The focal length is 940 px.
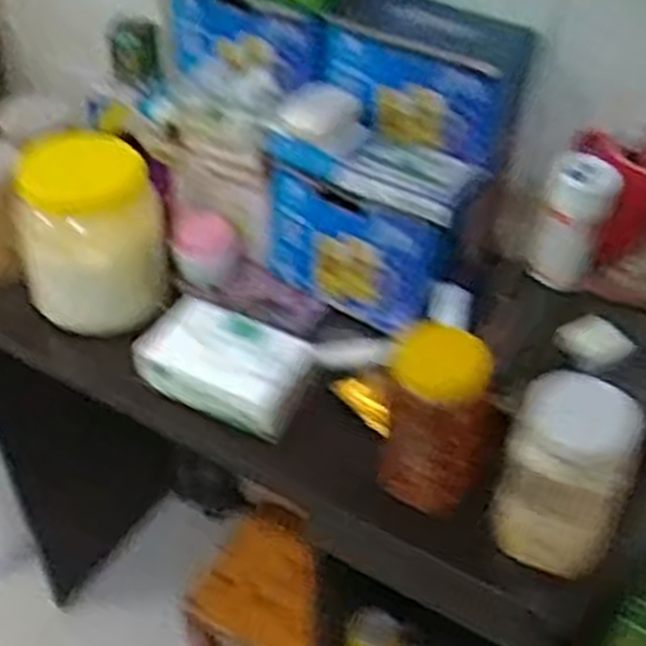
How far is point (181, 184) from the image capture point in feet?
3.327

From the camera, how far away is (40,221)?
0.898m

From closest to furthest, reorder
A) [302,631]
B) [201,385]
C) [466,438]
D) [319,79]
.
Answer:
[466,438], [201,385], [319,79], [302,631]

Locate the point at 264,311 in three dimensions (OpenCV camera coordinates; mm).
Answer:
(-61, -12, 972)

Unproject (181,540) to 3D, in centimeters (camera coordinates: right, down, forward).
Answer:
(-23.0, 35.5, 151.6)

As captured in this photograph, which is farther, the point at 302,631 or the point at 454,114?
the point at 302,631

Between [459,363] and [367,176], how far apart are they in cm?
24.4

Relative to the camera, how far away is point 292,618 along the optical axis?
1261 millimetres

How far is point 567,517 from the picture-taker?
0.721 m

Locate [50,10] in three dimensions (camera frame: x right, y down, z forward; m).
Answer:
(-0.358, -0.410, 1.234)

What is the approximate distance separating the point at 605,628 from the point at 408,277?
0.417 meters

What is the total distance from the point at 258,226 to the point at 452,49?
0.269 metres

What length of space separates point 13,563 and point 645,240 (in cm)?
107.2

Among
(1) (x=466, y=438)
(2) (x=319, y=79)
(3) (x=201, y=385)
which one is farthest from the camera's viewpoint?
(2) (x=319, y=79)

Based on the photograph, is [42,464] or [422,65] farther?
[42,464]

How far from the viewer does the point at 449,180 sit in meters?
0.876

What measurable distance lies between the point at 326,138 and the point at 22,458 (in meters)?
0.724

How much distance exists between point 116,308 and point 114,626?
75.0 cm

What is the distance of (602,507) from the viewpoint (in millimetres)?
704

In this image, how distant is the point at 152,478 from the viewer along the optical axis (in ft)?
4.645

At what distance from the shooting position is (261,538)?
130.5 cm

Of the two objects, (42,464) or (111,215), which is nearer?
(111,215)

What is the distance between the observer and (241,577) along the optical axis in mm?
1281
